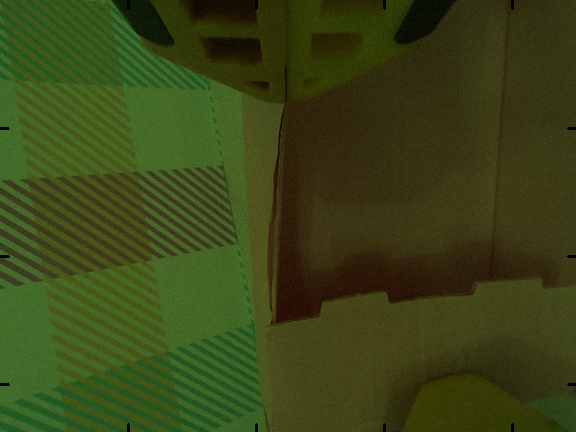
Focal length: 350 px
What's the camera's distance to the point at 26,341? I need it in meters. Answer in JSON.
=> {"estimate_m": 0.275}
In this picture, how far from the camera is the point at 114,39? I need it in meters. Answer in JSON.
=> {"estimate_m": 0.349}
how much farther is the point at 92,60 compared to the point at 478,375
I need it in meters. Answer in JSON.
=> {"estimate_m": 0.238}
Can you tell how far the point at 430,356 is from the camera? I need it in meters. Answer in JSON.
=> {"estimate_m": 0.099}
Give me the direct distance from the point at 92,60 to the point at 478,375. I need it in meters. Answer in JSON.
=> {"estimate_m": 0.390}
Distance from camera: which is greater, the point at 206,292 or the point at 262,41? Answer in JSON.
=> {"estimate": "point at 206,292"}
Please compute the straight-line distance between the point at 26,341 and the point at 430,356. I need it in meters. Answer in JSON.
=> {"estimate_m": 0.309}
